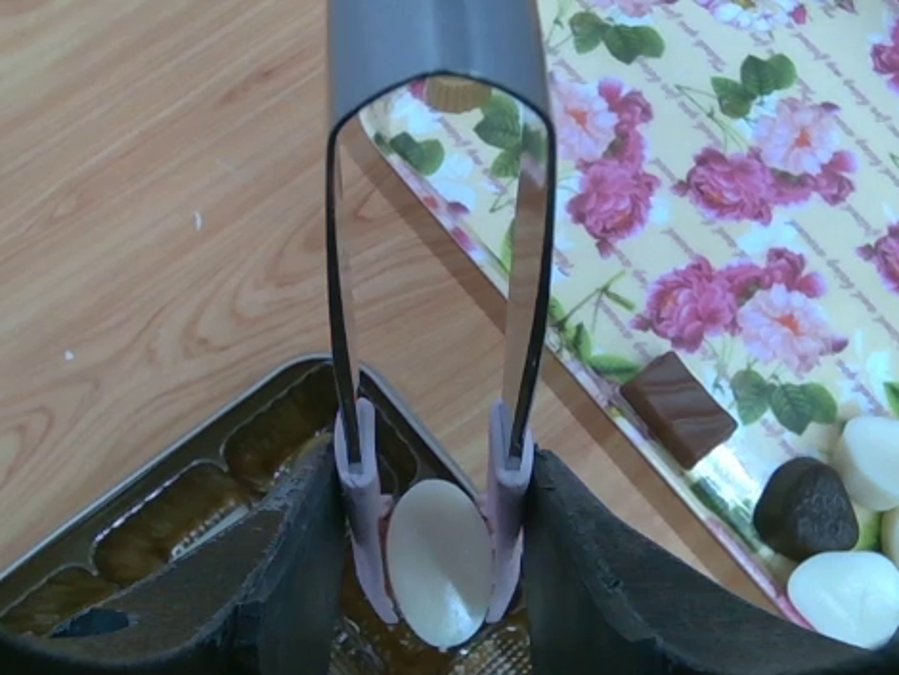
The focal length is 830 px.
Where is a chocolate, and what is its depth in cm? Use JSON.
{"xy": [689, 425], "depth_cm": 26.9}
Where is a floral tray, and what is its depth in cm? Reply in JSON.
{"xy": [865, 224], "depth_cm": 29.9}
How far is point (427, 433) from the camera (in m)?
0.22
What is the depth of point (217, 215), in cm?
29.6
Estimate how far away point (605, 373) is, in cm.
28.3
